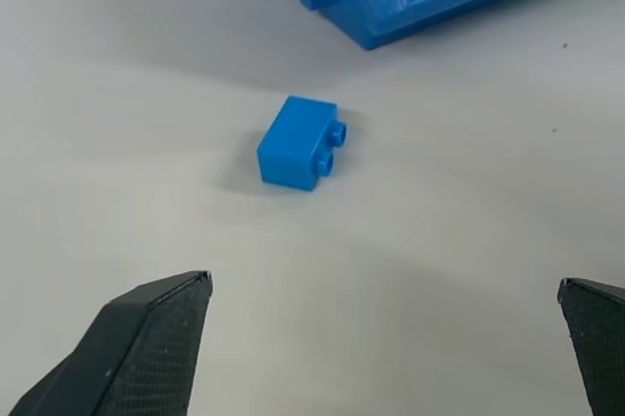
### Set the gripper width for the blue block at column 301, row 144: how wide is it in inches?
1.0

### So how far away from us is the blue block at column 301, row 144 in this picture in inches?
7.2

